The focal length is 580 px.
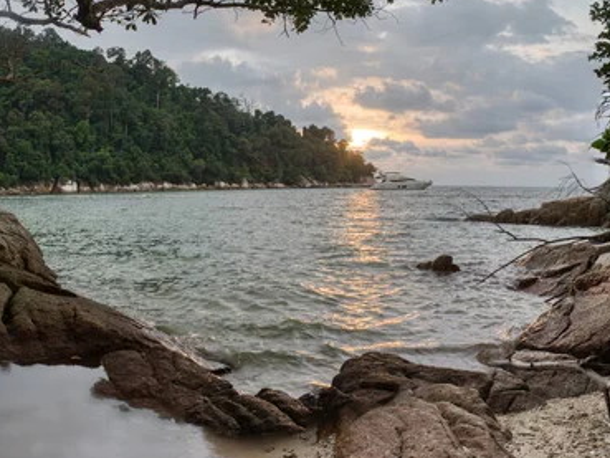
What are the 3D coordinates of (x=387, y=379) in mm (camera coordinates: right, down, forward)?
(879, 1598, 6197)

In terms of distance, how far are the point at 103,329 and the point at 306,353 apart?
10.3 feet

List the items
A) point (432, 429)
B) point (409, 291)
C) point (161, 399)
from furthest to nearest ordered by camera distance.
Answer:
point (409, 291), point (161, 399), point (432, 429)

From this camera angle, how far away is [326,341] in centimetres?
977

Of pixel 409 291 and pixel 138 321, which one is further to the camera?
pixel 409 291

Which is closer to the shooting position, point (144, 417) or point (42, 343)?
point (144, 417)

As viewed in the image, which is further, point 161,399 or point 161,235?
point 161,235

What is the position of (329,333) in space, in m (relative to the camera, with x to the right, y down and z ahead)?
(0.44, 1.84, 10.31)

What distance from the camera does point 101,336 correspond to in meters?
7.32

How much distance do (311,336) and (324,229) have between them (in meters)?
26.8

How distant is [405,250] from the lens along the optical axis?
2420cm

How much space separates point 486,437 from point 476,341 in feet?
16.1

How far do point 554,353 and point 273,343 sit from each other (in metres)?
4.28

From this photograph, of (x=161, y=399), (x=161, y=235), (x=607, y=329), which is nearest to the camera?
(x=161, y=399)

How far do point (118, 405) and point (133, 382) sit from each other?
385 mm

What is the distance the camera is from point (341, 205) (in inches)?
2797

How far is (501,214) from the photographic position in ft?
127

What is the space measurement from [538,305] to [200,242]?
18.1 metres

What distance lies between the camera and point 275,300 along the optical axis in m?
13.3

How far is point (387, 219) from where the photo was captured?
46.3 metres

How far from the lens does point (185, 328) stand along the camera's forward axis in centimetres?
1064

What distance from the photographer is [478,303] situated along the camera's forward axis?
12.8m

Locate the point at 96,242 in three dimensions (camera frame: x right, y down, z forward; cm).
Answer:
(-963, 60, 2675)
